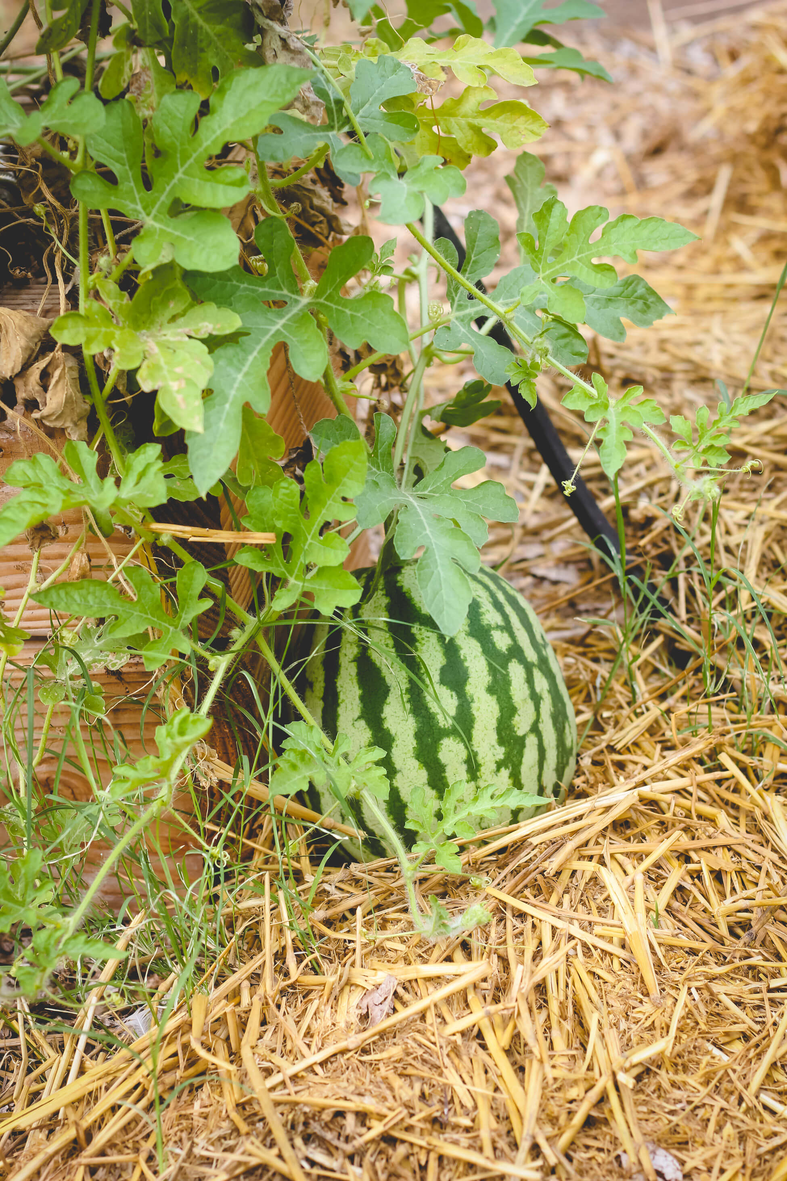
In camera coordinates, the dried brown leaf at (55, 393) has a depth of 67.6 cm.
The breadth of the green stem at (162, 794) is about 0.7 cm.
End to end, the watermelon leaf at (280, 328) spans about 19.3 cm.
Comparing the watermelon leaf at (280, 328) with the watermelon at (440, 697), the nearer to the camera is the watermelon leaf.
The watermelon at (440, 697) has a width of 22.6 cm.
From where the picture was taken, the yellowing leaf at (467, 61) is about 67.5 cm away.
